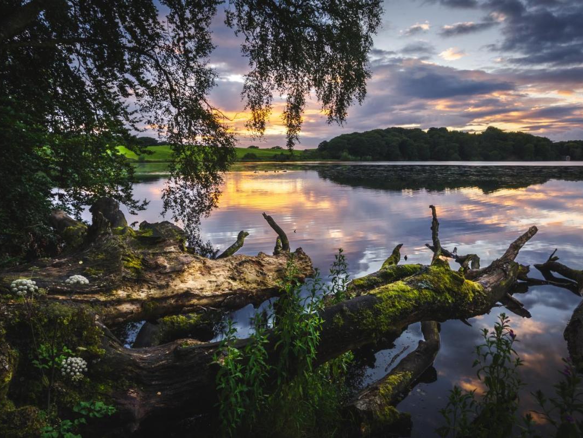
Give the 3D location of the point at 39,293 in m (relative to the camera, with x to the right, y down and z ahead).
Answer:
(-3.07, 0.91, 4.19)

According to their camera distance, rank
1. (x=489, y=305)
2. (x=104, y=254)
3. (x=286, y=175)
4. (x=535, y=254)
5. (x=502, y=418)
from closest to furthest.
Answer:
(x=502, y=418), (x=489, y=305), (x=104, y=254), (x=535, y=254), (x=286, y=175)

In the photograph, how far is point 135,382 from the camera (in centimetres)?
382

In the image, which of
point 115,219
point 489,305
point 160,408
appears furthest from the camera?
point 115,219

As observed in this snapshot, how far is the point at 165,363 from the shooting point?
395cm

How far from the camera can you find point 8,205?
8343 millimetres

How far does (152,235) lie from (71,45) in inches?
210

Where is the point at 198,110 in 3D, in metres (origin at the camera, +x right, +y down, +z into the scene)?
(-3.18, -3.70, 11.46)

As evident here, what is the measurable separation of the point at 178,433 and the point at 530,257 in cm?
1705

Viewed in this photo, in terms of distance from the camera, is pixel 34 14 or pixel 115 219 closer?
pixel 34 14

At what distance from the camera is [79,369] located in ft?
11.7

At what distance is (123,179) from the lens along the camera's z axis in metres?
11.8

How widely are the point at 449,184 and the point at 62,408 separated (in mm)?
54222

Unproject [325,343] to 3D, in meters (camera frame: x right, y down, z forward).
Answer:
(0.43, 1.55, 4.12)

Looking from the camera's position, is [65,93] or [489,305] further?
[65,93]

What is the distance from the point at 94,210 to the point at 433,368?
9582mm

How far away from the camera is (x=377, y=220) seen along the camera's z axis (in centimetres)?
2443

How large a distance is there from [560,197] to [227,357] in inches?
1772

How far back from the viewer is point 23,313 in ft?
12.6

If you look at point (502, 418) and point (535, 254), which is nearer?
point (502, 418)

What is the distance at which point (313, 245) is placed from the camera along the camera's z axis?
55.8 ft

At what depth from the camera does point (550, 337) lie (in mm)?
8026

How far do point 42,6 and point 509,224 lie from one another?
82.9 ft
